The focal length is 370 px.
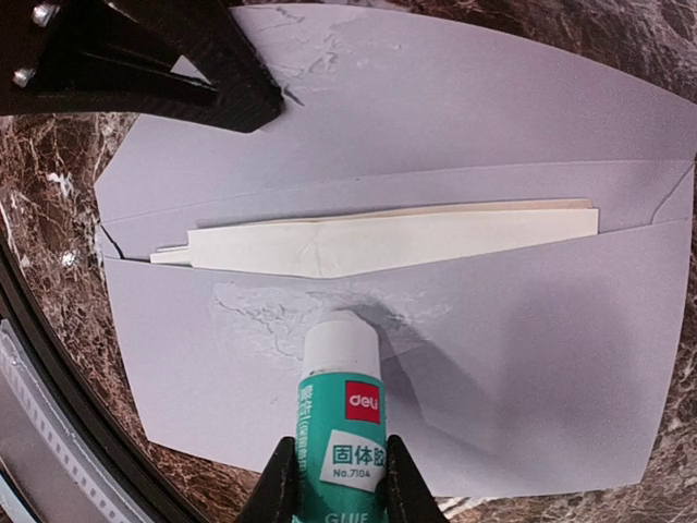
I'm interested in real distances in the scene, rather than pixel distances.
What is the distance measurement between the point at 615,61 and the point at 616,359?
0.290 feet

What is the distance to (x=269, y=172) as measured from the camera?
110 millimetres

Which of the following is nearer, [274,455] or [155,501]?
[274,455]

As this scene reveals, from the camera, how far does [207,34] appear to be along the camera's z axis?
0.199ft

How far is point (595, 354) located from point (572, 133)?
6.4 cm

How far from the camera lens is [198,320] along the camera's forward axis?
0.132 m

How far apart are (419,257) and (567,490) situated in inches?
4.06

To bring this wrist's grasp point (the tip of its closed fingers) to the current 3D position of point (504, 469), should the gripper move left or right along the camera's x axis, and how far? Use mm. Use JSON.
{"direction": "right", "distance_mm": 57}

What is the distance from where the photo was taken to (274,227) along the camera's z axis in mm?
112

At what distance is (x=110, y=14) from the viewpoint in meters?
0.073

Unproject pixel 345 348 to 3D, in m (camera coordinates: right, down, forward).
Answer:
(0.002, 0.022, 0.094)

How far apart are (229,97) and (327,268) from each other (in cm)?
5.6

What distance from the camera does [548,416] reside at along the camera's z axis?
0.325ft

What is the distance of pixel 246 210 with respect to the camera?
0.115 m

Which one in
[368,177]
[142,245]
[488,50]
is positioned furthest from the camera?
[142,245]

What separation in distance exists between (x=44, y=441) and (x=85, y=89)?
299mm

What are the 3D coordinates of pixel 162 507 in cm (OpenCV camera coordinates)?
(-10.5, 14.6, 17.3)

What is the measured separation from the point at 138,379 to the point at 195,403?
0.036 metres

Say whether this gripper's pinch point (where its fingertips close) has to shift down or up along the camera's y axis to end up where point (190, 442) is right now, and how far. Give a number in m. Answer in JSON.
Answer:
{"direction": "down", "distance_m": 0.032}

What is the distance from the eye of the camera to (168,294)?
13.5cm

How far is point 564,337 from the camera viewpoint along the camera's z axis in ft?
0.307

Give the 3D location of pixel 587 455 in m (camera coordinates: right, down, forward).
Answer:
(0.085, 0.066, 0.096)

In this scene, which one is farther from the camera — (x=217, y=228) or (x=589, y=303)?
(x=217, y=228)

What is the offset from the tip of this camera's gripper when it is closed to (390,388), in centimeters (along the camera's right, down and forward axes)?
(1.6, -1.2, 1.8)

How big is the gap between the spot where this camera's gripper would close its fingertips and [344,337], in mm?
32

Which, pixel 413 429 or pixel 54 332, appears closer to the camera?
pixel 413 429

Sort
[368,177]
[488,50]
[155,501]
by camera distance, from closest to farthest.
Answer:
[488,50], [368,177], [155,501]
